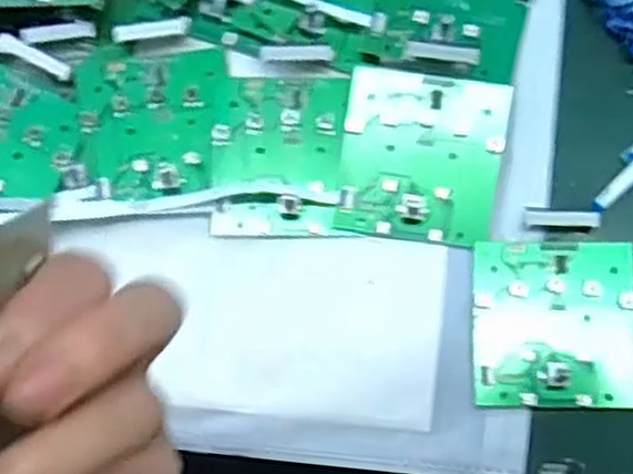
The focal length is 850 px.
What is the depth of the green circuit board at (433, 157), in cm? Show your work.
Edges: (433, 76), (410, 239)
Actual span ≈ 8.0 cm
Apparent span = sqrt((433 - 410)^2 + (239 - 76)^2) = 165 px
Depth = focal length * actual span / apparent span = 850 * 8.0 / 165 = 41.2 cm
